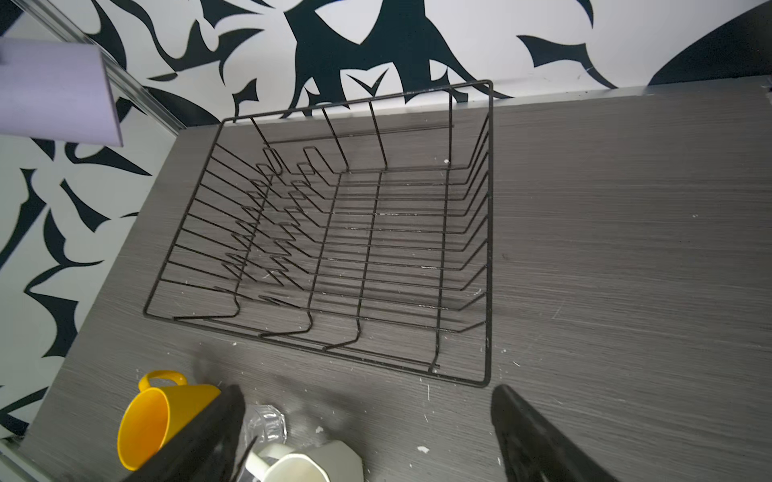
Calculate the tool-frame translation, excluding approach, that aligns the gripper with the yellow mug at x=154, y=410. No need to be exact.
0.29 m to the left and 0.25 m down
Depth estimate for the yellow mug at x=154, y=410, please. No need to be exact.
0.35 m
